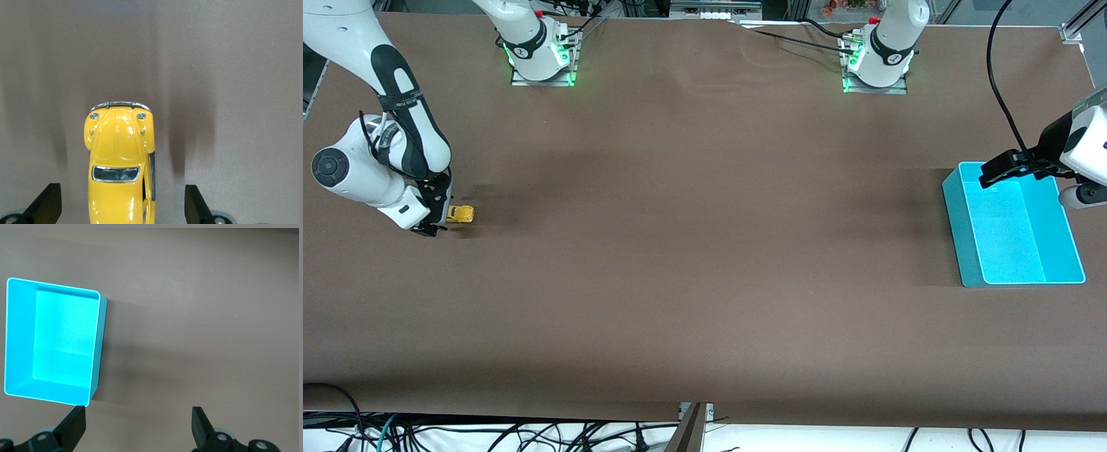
Input: Give me the range from the camera to the car @ (121,178).
Output: 5.4 inches
Input: Find the distance between the point at (114,165) and the camera.
Output: 5.5 inches
Input: ok so the point at (26,175) and the point at (214,2), which one is further away from the camera in this shot
Output: The point at (26,175)
Input: Please tell me the depth of the point at (120,79) as seen from the camera.
Output: 6.2 inches
Input: Could you work out the distance between the point at (114,165) and the car @ (121,178)?
Output: 0.3 inches
Input: What's the distance to the point at (269,53) from the camera position?
Output: 5.8 inches
